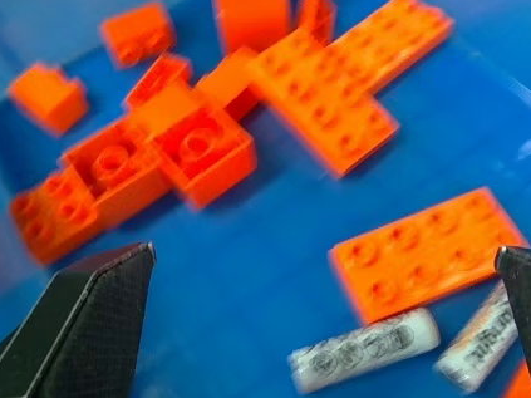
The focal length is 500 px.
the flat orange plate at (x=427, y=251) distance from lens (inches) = 6.7
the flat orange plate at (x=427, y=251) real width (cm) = 3.0
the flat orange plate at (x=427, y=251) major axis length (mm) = 64
